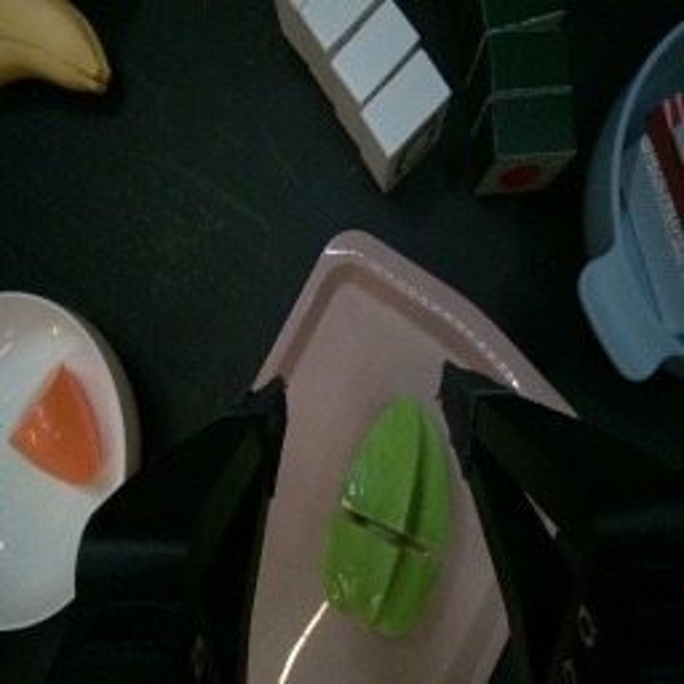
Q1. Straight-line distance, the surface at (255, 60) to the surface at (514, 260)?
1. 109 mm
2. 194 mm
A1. 2. 194 mm

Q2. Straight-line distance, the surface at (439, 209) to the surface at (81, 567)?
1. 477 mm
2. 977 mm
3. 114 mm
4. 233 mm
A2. 4. 233 mm

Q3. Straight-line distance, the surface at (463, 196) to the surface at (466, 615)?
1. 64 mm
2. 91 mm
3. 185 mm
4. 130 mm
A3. 3. 185 mm

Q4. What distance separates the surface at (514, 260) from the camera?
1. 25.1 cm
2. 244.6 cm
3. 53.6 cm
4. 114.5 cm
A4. 1. 25.1 cm

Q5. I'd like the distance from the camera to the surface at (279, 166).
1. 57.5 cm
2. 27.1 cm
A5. 2. 27.1 cm

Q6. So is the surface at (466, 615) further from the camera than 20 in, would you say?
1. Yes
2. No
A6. 2. No

